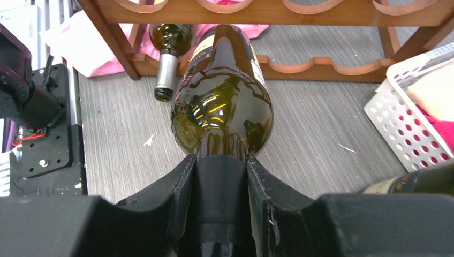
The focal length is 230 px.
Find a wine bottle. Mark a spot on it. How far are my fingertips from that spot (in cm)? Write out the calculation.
Where the fingertips would meet: at (219, 159), depth ≈ 14.9 cm
Wine bottle: at (221, 117), depth ≈ 14.2 cm
Ahead = object depth − fingertip depth = 14.2 − 14.9 = -0.7 cm
Right of the fingertips ≈ 0.1 cm
Down from the fingertips ≈ -2.6 cm
Distance = √(ahead² + right² + down²) = √((-0.7)² + 0.1² + (-2.6)²) = 2.7 cm
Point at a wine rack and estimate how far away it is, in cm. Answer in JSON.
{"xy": [428, 14], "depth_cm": 25.5}
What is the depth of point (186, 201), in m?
0.107
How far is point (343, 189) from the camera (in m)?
0.312
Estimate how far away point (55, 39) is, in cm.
44.3
